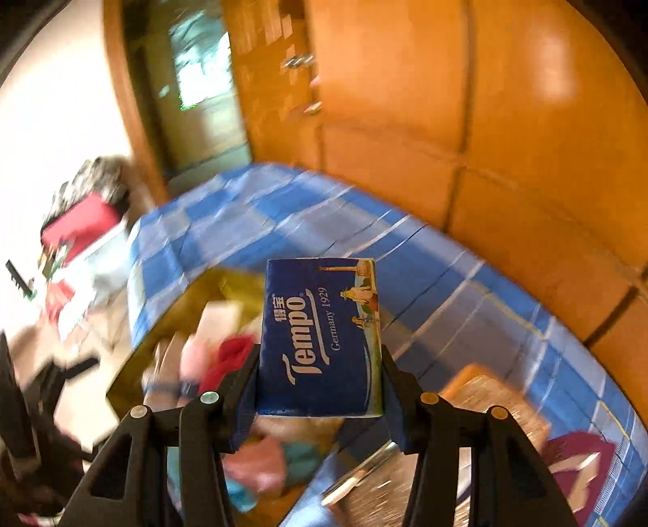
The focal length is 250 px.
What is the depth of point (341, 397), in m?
0.088
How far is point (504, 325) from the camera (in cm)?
28.7
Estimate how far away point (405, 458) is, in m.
0.131
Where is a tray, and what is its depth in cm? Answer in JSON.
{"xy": [170, 324], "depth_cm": 31.6}
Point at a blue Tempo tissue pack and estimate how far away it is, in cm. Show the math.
Location: (320, 337)
Endpoints: (261, 336), (380, 338)
Apparent span = √((380 - 261)² + (338 - 336)²) = 119 px
Physical span ≈ 4.9 cm
Depth = focal length × physical span / apparent span = 250 × 4.9 / 119 = 10.3 cm
